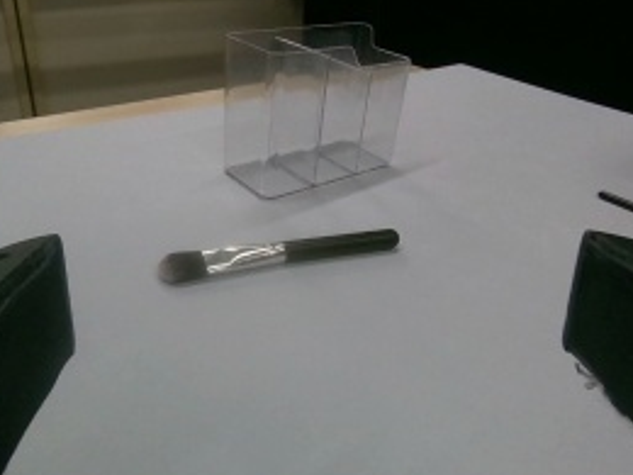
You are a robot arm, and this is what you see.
1. Check if the point at x=264, y=325 is closer to camera than the point at x=137, y=461. Yes or no?
no
2. What is the distance between the camera and the point at x=463, y=464, in cm? Use a full sentence.
The distance between the camera and the point at x=463, y=464 comes out to 20.7 cm.
3. which is nearer, the point at x=407, y=159 or the point at x=81, y=164
Answer in a sentence.
Weighing the point at x=407, y=159 against the point at x=81, y=164 for camera distance, the nearer is the point at x=81, y=164.
4. How far does the point at x=71, y=59 lie from the point of view of this shot, in cm? Answer in a sentence.
Seen from the camera, the point at x=71, y=59 lies at a depth of 140.3 cm.
5. What's the depth to the point at x=66, y=181, in cm? Answer in a sentence.
Measured from the camera, the point at x=66, y=181 is 35.9 cm away.
6. what's the real distance the point at x=463, y=464 to the point at x=71, y=59
[cm] Answer in a sentence.
From the point at x=463, y=464 to the point at x=71, y=59 it is 152.2 cm.
